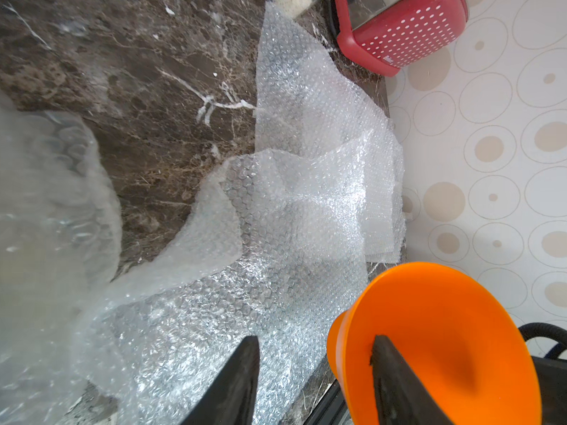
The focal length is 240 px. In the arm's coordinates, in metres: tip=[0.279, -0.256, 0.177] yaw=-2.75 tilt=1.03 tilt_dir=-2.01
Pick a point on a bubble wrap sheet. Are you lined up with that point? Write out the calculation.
Bubble wrap sheet: pixel (260, 267)
Spot straight below the gripper: (160, 297)
Offset right in the picture ~ 0.100 m
Offset up in the picture ~ 0.018 m
Picture right, in the arm's axes = (cos(yaw), sin(yaw)) = (cos(-2.75), sin(-2.75)) = (-0.924, -0.382)
Picture up, in the arm's axes = (-sin(yaw), cos(yaw)) = (0.382, -0.924)
Move = offset right * picture right + offset up * picture up = 0.100 * (-0.924, -0.382) + 0.018 * (0.382, -0.924) = (-0.086, -0.055) m
Target = tip + move = (0.279, -0.256) + (-0.086, -0.055) = (0.193, -0.311) m
Length of the move = sqrt((-0.086)**2 + (-0.055)**2) = 0.102 m
Lined up (within 0.02 m)? 0.102 >= 0.02, so no
